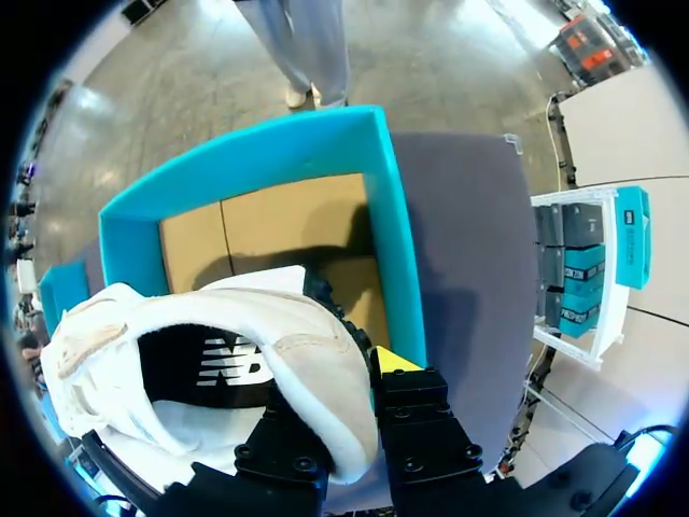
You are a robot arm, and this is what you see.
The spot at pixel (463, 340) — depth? 13.7 in
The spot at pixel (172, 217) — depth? 10.7 in
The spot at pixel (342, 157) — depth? 9.6 in
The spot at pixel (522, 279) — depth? 13.8 in
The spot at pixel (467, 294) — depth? 13.4 in
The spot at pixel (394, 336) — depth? 11.7 in
